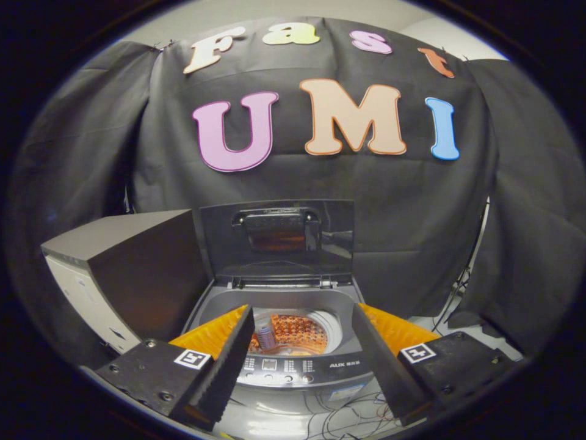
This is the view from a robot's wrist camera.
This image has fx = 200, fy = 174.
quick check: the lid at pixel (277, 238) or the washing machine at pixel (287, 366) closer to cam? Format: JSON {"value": "washing machine"}
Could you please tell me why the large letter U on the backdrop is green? The large letter U is actually purple, not green.
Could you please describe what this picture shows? A two-fingered gripper is held in front of an open top-loading washing machine, with a dark cabinet to its left and colourful letters on a black cloth backdrop behind it.
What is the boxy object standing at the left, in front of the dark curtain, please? A dark-topped cabinet or box
